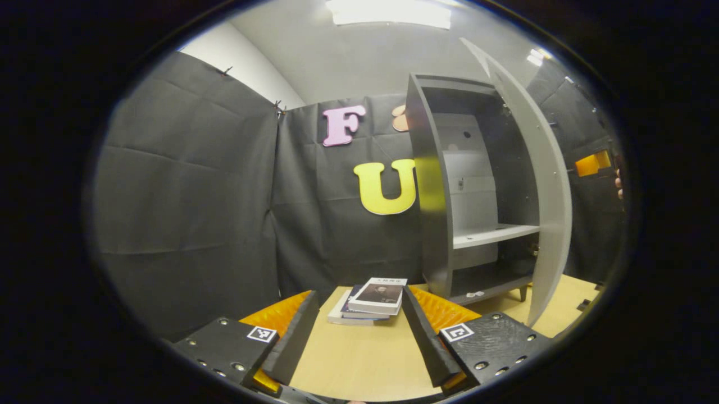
How far are point (433, 146) and the dark cabinet near (429, 185) from each other, in inches? Answer: I get 6.4 inches.
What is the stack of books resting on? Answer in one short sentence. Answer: The stack of books is resting on the wooden table.
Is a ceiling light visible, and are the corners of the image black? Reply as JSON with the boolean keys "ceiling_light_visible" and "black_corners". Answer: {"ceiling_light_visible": true, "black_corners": true}
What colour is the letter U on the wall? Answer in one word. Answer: Yellow
need distance point (284, 220) to point (497, 244)
In inches, please. Answer: Estimated: 44.5 inches.
